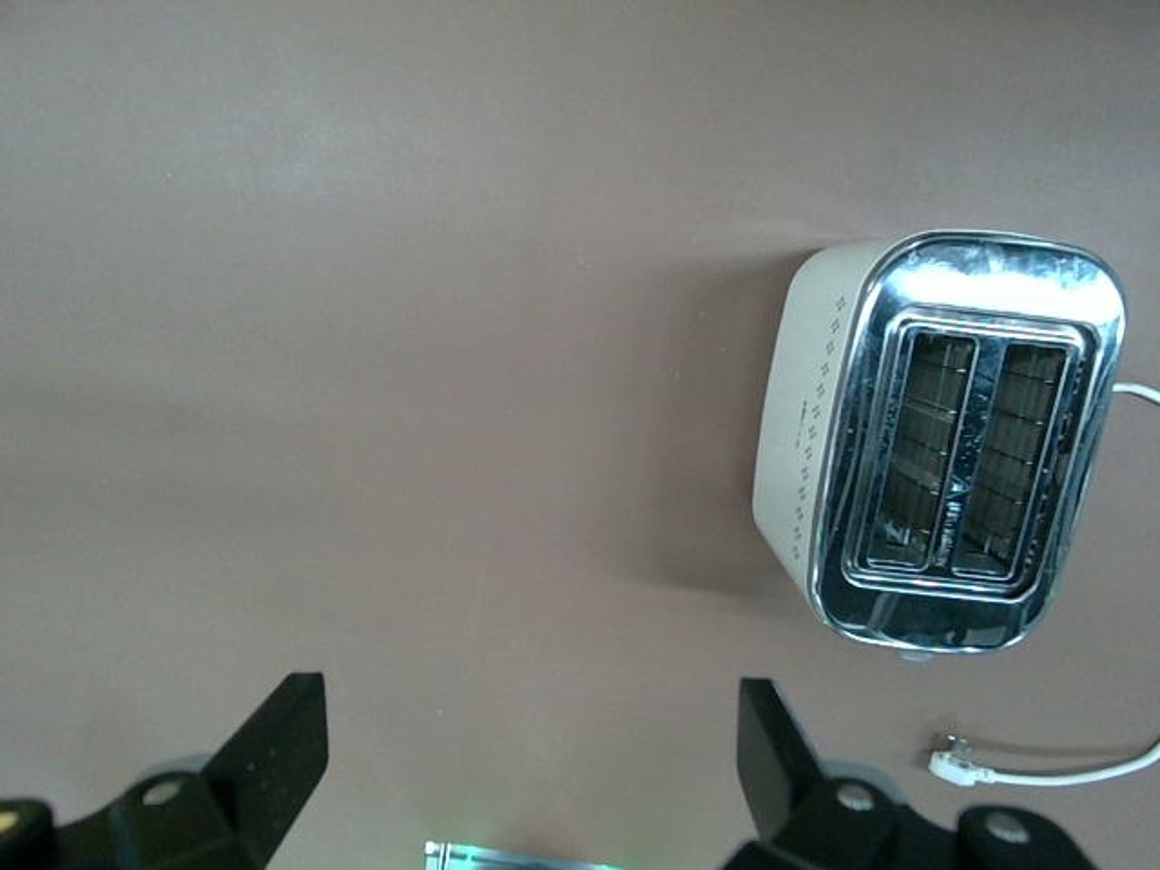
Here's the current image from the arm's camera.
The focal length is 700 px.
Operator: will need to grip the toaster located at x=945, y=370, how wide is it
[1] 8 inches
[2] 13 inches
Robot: 1
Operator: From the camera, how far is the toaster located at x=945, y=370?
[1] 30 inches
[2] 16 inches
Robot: 2
